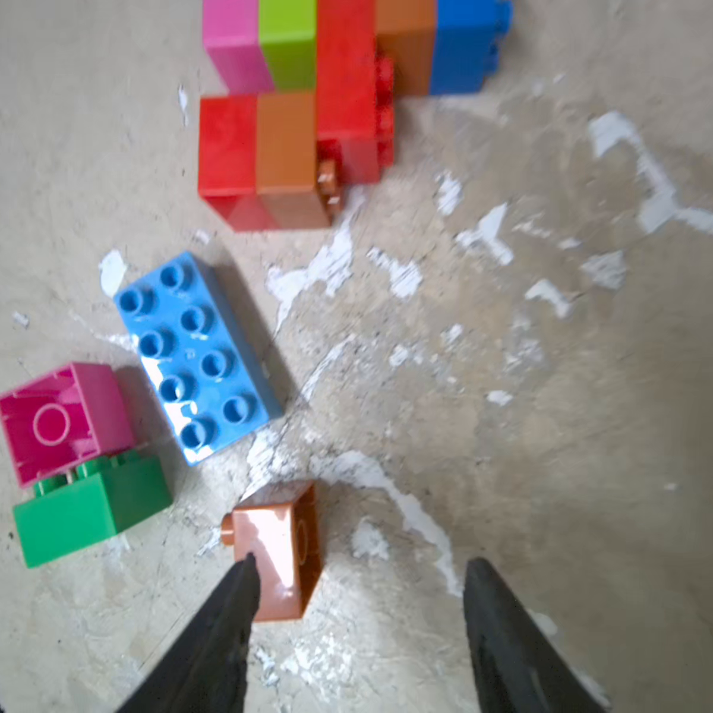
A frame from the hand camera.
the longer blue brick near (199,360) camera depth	0.14 metres
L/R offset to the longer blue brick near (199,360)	left by 0.06 metres
